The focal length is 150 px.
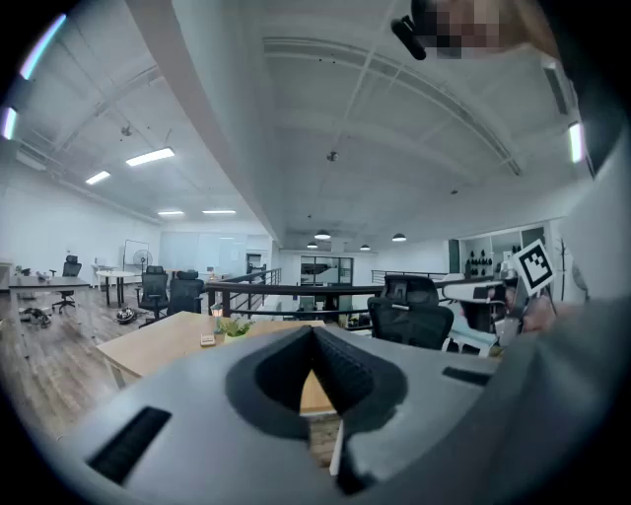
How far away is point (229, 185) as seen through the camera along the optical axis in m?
3.20

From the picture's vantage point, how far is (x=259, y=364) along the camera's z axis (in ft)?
0.18

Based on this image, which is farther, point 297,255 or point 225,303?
point 297,255

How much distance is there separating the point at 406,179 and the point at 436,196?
4.804 ft

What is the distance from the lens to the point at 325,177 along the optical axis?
10.691 ft

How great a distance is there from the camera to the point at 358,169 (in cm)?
298.9

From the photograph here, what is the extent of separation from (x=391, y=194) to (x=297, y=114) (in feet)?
10.45

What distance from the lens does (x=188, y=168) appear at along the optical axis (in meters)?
2.36

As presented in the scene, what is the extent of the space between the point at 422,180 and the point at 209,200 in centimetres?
590.1

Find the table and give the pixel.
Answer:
[163, 339]

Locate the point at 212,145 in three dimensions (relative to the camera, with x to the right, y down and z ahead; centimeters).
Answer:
(-85.9, -89.4, 92.6)

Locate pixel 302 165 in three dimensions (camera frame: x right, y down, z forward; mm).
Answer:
(-294, -1875, 2899)

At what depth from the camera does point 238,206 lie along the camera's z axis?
4165mm

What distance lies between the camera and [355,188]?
364.8 cm

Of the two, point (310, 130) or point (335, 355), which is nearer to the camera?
point (335, 355)

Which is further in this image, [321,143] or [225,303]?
[321,143]

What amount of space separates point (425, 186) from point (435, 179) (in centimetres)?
36.4

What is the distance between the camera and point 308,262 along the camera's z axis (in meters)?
6.54
